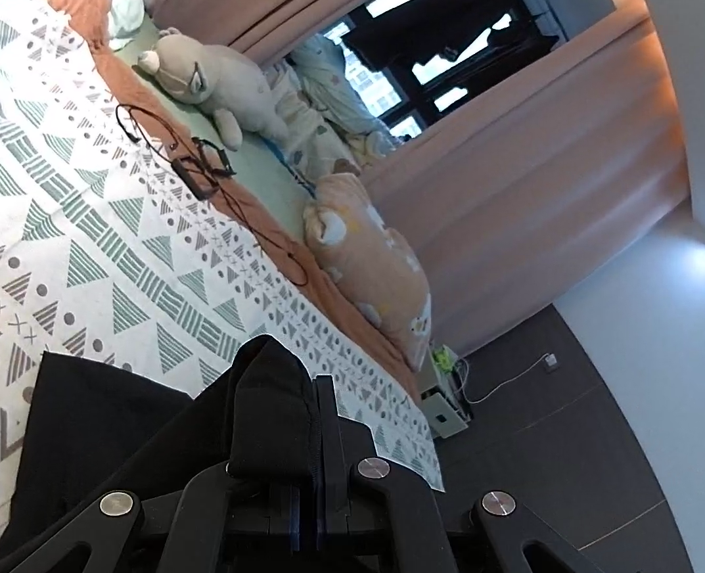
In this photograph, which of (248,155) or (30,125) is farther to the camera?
(248,155)

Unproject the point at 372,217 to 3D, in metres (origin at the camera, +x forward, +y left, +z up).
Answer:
(1.360, -0.071, 0.232)

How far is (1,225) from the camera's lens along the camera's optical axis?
33.0 cm

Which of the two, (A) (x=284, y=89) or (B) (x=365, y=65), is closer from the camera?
(A) (x=284, y=89)

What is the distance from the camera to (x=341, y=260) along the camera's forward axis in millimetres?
1221

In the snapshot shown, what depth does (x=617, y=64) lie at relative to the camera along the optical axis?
1.416 m

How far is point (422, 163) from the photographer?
1683 mm

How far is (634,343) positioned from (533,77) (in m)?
1.459

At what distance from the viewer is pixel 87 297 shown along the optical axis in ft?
1.354

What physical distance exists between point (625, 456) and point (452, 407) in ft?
3.113

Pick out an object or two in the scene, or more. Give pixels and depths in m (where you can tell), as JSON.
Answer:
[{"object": "grey plush toy", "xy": [209, 81], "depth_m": 0.990}, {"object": "black garment", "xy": [90, 443], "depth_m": 0.301}, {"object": "orange pillow", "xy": [373, 252], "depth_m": 1.291}, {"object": "cord", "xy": [202, 167]}]

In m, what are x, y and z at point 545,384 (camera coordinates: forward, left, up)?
(2.005, -1.076, -0.531)

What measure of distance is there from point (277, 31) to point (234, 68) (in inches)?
15.00

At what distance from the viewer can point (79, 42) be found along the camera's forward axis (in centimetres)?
56.9

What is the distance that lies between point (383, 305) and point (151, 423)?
1004 millimetres

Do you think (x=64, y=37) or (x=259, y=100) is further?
(x=259, y=100)

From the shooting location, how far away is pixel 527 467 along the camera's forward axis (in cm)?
174.9

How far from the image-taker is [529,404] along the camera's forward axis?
1985 millimetres
